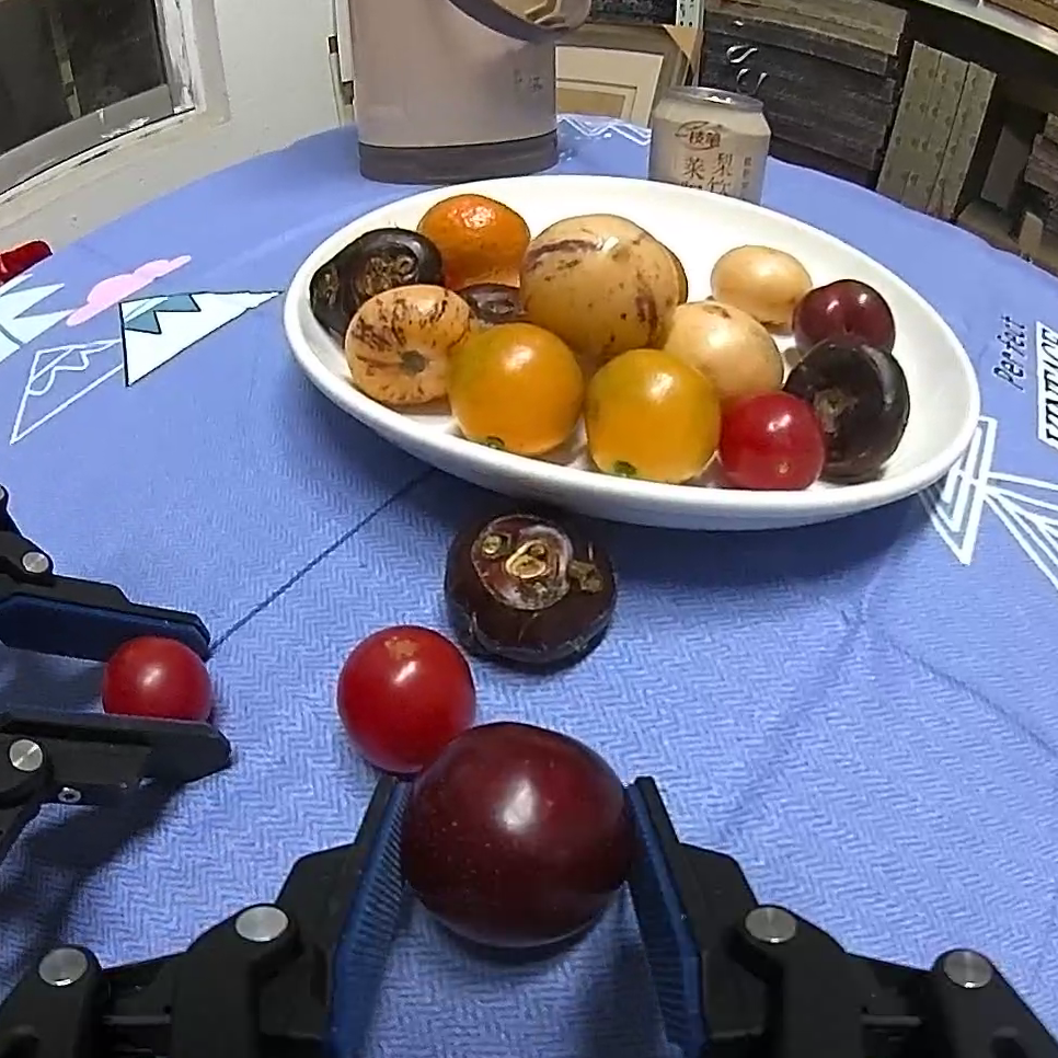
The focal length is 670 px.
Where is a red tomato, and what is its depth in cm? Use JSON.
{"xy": [404, 693], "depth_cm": 12.8}
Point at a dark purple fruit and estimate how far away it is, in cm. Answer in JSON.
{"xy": [526, 585], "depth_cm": 15.1}
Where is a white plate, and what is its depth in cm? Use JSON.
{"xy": [697, 223], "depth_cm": 28.7}
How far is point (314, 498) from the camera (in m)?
0.196
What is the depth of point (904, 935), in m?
0.117
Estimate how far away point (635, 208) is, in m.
0.292
